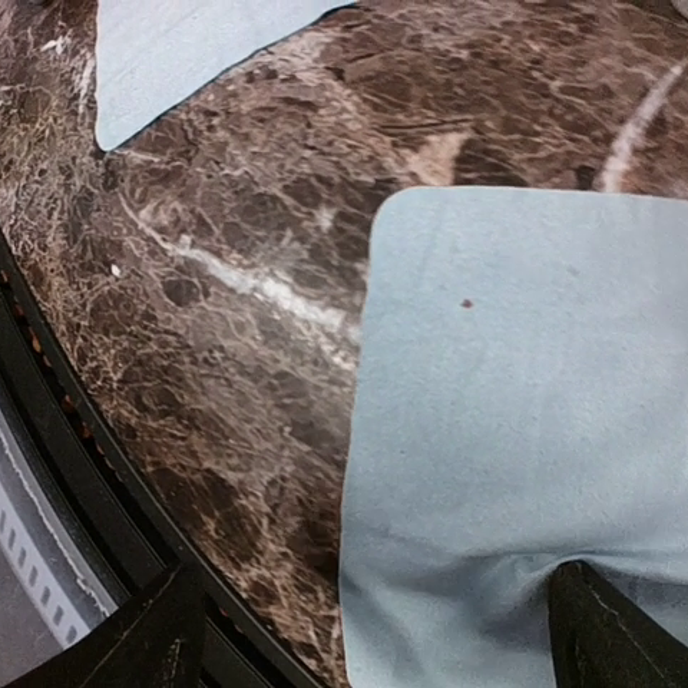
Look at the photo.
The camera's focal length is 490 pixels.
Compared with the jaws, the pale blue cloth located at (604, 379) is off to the right.
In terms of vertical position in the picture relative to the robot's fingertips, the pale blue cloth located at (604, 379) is further up.
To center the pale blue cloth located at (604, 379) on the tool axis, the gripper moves 5 cm to the right and 4 cm up.
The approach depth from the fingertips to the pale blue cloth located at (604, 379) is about 2 cm.
